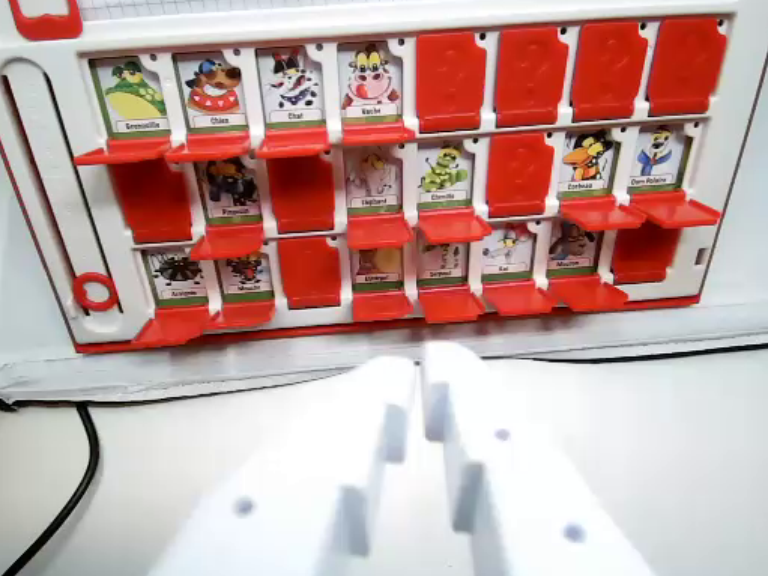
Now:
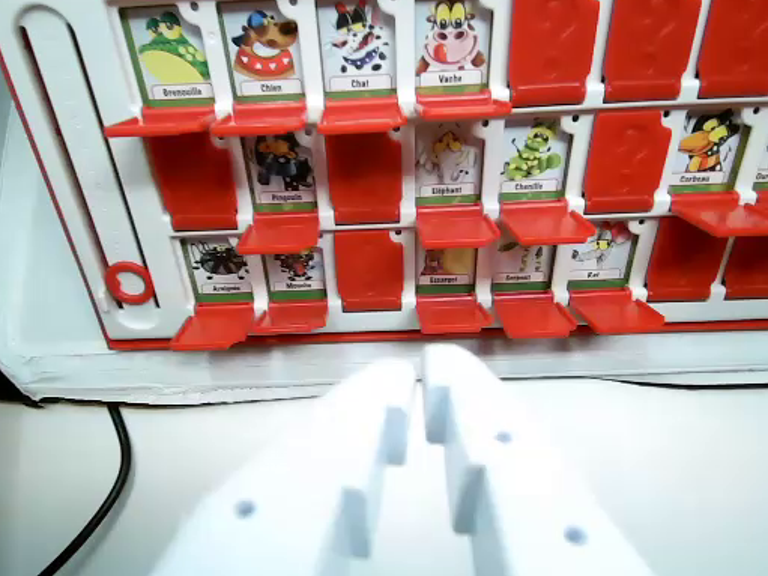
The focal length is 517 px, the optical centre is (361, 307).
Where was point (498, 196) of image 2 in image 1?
[416, 205]
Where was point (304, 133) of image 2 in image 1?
[248, 157]
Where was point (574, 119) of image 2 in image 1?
[474, 141]
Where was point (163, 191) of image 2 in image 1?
[125, 210]
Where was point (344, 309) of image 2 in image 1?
[290, 306]
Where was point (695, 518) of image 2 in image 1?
[599, 476]
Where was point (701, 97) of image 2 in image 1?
[574, 120]
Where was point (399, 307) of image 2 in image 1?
[338, 303]
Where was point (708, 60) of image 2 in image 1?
[578, 92]
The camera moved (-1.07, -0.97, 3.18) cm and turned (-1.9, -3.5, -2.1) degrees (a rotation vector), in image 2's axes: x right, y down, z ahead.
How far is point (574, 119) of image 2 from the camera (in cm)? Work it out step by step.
Match in image 1: (474, 141)
Lens distortion: small
Without the rotation = (474, 141) rotated by (1.9, 3.5, 2.1) degrees = (516, 124)
Parallax in x = 516 − 574 = -58 px
Pixels from centre = 516 − 361 = 155 px
Depth = (focal length × move right − pixels from centre × move ahead) ÷ parallax = (517 × (-1.07) − 155 × 3.18) ÷ (-58) = (-553.19 − 492.9) ÷ (-58) = -1046.09 ÷ (-58) = 18.0 cm
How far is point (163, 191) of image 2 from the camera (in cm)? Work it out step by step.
Match in image 1: (125, 210)
Lens distortion: small
Without the rotation = (125, 210) rotated by (1.9, 3.5, 2.1) degrees = (165, 187)
Parallax in y = 187 − 191 = -4 px, too small to triangulate
Depth by eye ≈ 19.7 cm
